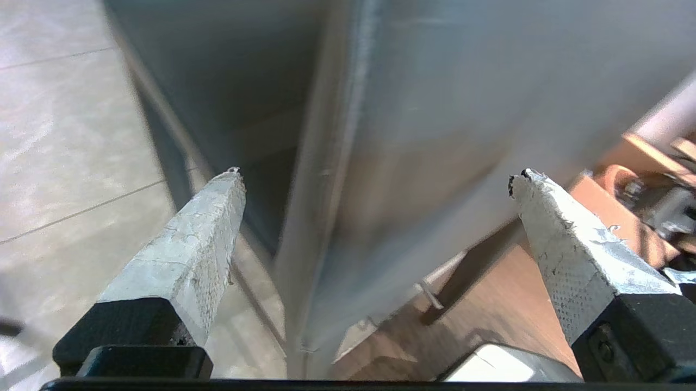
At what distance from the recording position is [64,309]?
0.69 meters

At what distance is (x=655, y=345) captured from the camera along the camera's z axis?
0.06 meters

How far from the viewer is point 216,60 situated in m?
0.34

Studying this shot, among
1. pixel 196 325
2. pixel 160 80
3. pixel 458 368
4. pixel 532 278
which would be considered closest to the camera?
pixel 196 325

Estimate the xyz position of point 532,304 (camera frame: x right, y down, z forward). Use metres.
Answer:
(0.481, 0.273, 0.906)

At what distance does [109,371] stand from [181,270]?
2.4 cm

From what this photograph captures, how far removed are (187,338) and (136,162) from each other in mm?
1000

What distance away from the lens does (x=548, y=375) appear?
559 millimetres

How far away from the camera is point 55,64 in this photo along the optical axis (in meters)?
1.08

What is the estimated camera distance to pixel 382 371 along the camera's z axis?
734 millimetres

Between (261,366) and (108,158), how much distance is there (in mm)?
670

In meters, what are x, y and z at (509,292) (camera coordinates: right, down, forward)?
(0.425, 0.243, 0.911)

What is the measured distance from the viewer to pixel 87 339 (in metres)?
0.07

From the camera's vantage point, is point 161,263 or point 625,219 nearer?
point 161,263

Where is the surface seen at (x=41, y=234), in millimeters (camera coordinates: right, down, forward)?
(-670, 78, 765)

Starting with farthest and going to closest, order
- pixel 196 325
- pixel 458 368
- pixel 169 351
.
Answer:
pixel 458 368
pixel 196 325
pixel 169 351

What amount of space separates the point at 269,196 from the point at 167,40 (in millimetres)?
214

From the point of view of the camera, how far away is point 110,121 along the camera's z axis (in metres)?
0.99

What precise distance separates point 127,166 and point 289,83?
775mm

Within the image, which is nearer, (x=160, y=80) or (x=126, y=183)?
(x=160, y=80)

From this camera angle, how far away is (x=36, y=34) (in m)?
1.15

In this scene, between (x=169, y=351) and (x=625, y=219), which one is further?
(x=625, y=219)

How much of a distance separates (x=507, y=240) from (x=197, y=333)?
0.52 meters
